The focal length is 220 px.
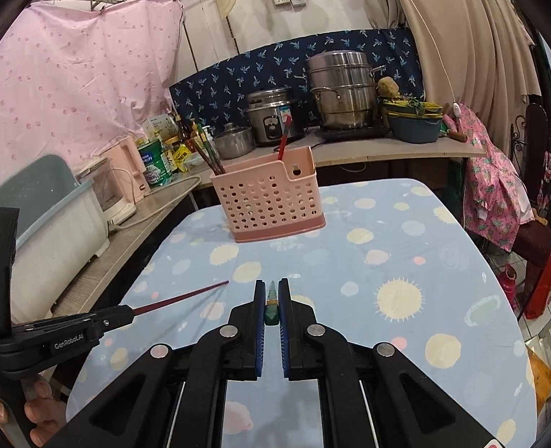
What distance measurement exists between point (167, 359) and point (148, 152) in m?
0.96

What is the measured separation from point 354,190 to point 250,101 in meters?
0.67

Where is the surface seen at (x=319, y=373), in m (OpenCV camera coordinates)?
(0.015, 0.051, 0.063)

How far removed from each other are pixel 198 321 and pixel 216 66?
128.0 cm

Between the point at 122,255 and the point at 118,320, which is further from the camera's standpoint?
the point at 122,255

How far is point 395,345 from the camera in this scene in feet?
0.64

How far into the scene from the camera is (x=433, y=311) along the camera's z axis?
0.21 meters

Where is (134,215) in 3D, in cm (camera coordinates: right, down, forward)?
(-44.5, -3.0, 60.6)

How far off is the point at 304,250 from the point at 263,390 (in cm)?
23.9

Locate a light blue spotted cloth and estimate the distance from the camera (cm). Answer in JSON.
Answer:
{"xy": [397, 242], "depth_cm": 33.0}

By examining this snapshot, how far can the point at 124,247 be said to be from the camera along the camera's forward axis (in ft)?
1.43

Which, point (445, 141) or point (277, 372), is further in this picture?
point (445, 141)

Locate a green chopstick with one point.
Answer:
[271,304]

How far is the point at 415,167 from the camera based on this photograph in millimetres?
709

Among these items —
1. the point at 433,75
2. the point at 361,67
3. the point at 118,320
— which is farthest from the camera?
the point at 433,75

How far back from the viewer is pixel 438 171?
69.5 centimetres

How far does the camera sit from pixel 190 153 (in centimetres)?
106.5

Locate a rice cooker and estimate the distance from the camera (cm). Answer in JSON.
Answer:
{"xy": [274, 116], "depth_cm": 88.7}

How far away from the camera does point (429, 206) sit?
38.6cm

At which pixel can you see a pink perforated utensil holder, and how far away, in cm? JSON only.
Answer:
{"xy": [265, 199], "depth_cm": 39.8}

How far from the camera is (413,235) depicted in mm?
333
